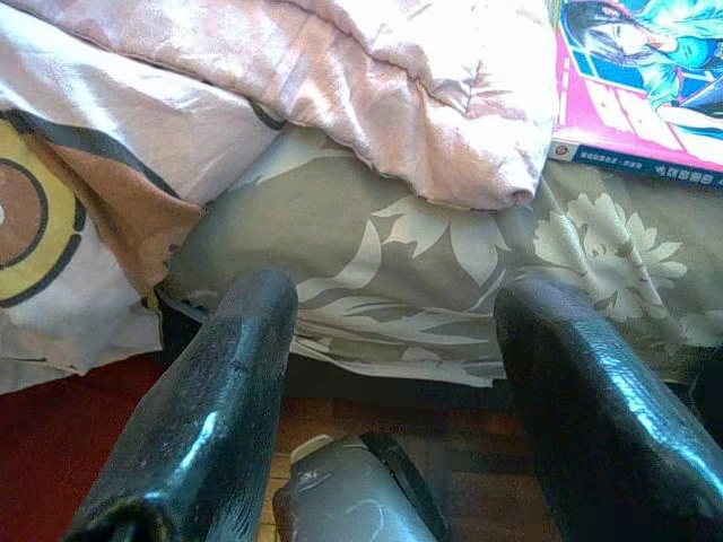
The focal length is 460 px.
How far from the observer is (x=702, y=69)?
0.260 m

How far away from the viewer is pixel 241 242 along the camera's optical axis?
0.260 metres

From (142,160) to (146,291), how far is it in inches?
3.10

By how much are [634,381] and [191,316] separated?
1.087 ft

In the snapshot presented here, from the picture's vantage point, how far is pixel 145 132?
201 mm

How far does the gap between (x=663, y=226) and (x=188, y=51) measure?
0.261 metres

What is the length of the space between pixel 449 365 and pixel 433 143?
8.64 inches

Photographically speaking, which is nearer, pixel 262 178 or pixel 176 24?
pixel 176 24

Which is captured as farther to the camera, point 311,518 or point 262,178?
point 262,178

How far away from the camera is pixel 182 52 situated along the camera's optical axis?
20.5cm

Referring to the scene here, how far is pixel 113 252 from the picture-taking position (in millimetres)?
216

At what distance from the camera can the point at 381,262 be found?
264 millimetres

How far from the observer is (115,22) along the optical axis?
0.664 feet

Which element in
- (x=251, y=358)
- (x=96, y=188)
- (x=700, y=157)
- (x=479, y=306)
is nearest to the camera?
(x=251, y=358)

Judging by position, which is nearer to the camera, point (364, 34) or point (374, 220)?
point (364, 34)

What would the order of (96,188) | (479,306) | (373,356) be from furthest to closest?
(373,356) > (479,306) > (96,188)

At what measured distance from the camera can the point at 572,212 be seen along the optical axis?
0.807ft

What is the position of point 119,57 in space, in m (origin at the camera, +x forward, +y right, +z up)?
(0.196, -0.105, 0.093)

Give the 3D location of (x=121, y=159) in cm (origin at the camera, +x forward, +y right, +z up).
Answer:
(20.1, -10.6, 4.9)

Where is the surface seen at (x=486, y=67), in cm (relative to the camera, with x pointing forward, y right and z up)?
(22.1, 6.1, 10.0)

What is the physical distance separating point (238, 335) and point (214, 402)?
0.039ft

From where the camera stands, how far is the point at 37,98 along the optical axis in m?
0.188

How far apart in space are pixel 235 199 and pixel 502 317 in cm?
18.3
